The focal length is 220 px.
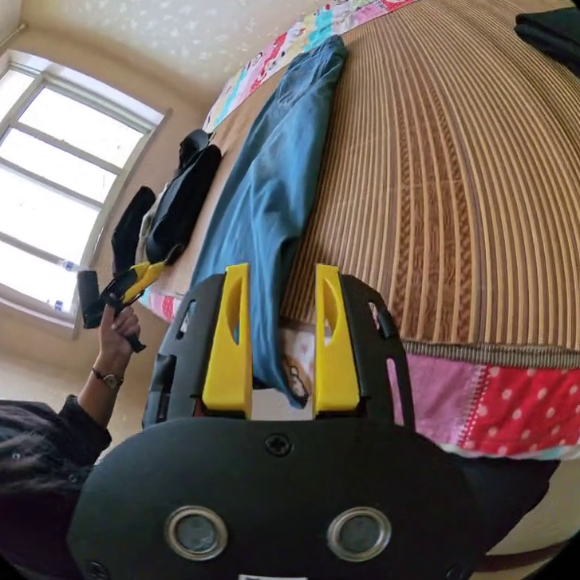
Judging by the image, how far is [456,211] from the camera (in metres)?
0.15

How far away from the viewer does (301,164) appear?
27.0cm

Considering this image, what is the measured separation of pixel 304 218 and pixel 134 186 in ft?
5.60

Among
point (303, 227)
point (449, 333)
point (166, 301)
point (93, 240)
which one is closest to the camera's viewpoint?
point (449, 333)

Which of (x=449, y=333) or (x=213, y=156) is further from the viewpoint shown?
(x=213, y=156)

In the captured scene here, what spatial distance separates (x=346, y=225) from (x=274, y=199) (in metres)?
0.11

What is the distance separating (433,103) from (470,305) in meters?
0.24

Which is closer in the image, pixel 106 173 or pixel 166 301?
pixel 166 301

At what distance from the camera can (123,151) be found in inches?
52.95

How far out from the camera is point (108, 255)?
4.142 ft

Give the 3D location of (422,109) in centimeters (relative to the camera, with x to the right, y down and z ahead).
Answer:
(16.1, -20.9, 18.5)

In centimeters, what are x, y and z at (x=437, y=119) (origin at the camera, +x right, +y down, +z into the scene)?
(16.7, -18.4, 17.1)

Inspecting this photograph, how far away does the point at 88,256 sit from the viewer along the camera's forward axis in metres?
1.23

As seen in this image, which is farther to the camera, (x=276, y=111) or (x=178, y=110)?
(x=178, y=110)

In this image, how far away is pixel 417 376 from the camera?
14.3cm

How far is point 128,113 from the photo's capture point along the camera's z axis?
1.24m

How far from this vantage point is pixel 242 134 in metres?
0.56

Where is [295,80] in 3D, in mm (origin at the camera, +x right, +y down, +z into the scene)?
(18, -471, 373)

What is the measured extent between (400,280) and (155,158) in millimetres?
1925

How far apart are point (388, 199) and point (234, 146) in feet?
1.89

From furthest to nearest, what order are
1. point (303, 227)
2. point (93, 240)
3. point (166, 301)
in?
point (93, 240) > point (166, 301) > point (303, 227)

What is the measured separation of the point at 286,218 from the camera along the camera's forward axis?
26.1 centimetres

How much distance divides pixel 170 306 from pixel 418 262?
1.768 feet
